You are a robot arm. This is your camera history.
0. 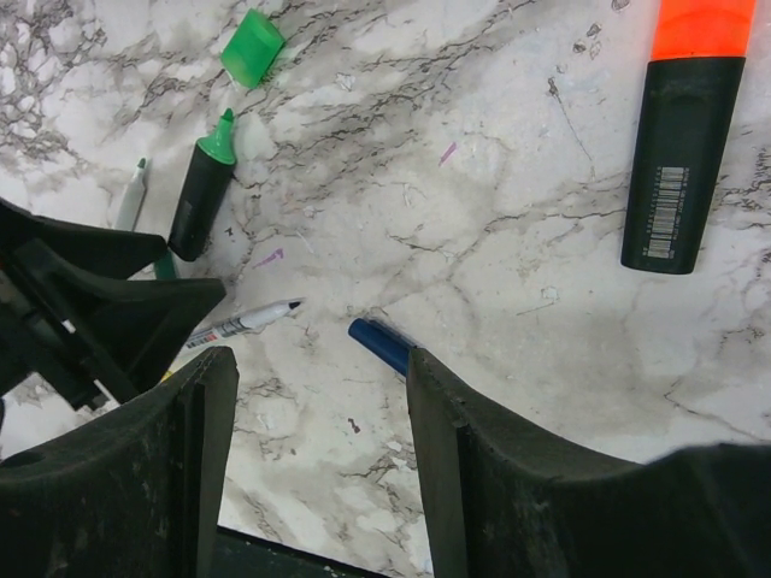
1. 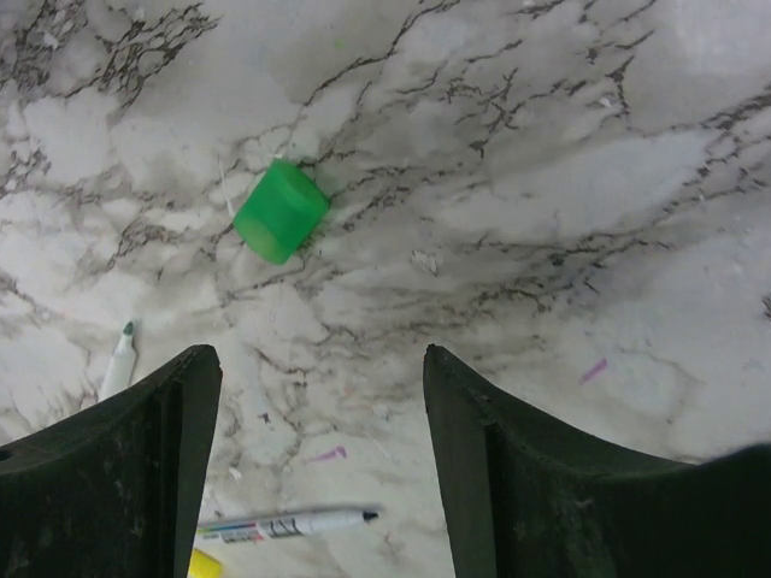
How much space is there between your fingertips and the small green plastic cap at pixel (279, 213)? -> Approx. 0.063 metres
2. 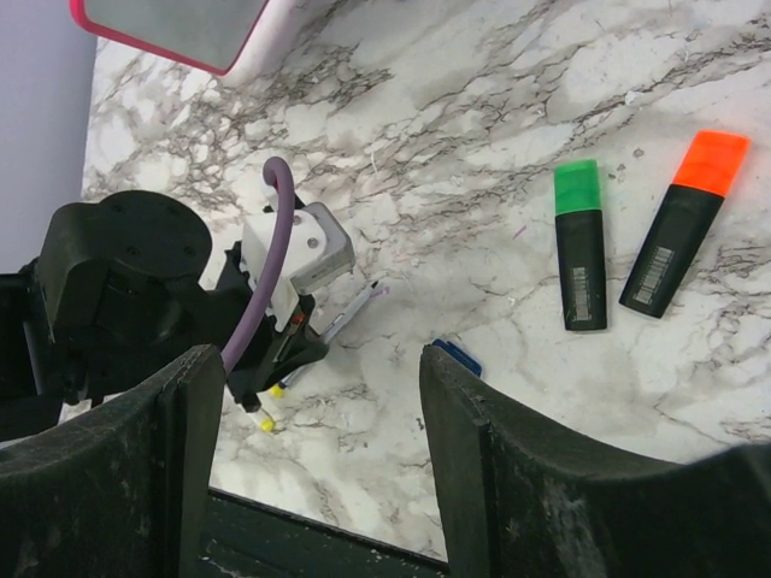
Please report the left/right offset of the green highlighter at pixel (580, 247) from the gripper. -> Right: 0.154 metres
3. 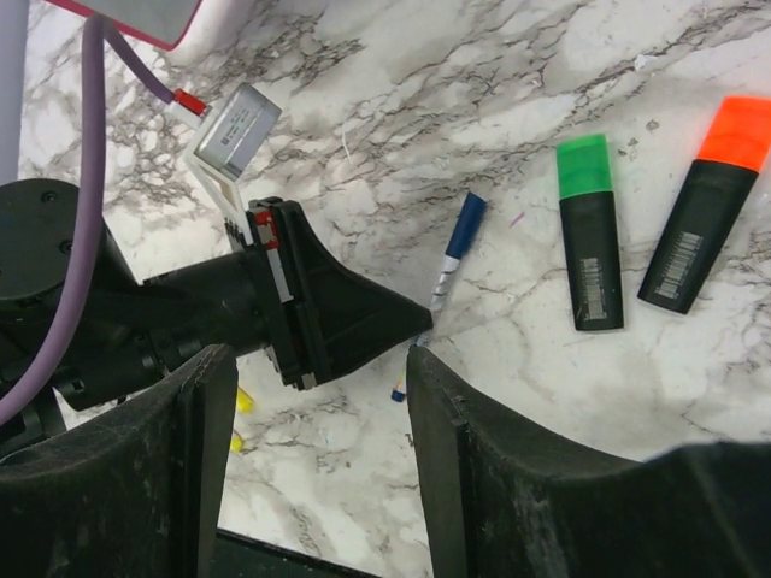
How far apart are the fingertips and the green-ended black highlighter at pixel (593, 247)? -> Approx. 0.193 metres
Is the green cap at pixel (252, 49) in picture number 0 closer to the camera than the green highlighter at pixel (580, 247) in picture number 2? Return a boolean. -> True
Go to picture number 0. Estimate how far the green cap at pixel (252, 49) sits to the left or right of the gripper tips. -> Left: 0.039 metres
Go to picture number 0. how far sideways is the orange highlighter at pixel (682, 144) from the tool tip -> Right: 0.123 metres
